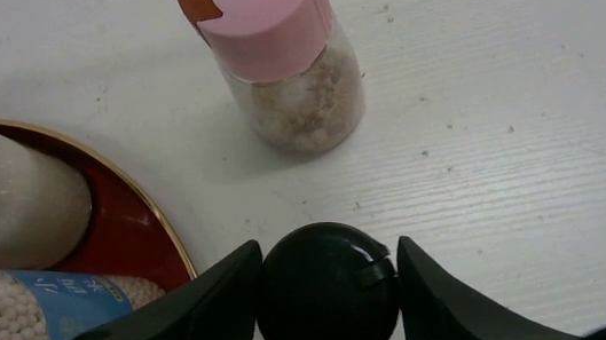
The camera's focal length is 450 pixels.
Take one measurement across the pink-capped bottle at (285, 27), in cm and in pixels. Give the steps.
Physical span: about 4.4 cm
Edge pixels: (217, 62), (329, 6)
Apparent span = sqrt((329 - 217)^2 + (62 - 6)^2) = 125 px
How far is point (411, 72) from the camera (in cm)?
24.4
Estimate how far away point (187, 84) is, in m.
0.258
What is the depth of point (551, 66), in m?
0.236
